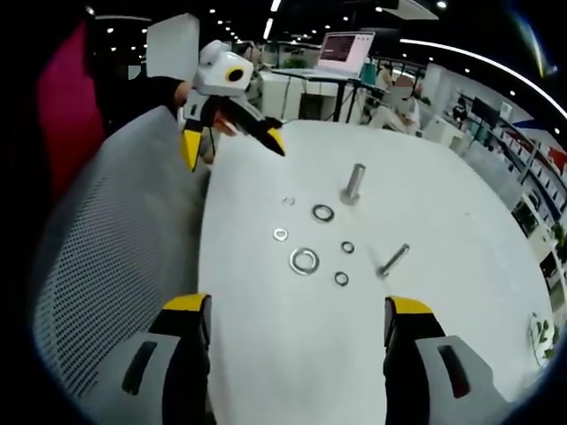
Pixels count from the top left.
From the lens, point [249, 290] is about 190 millimetres away.
Point [313, 227] is at a depth of 260 millimetres.
The actual distance between point [249, 290] and point [274, 377] is close to 98 millimetres.
From point [231, 313] to point [313, 227] it is 156 millimetres.
Subtracting the depth of point [292, 374] from that of point [446, 216] gives 180 millimetres.
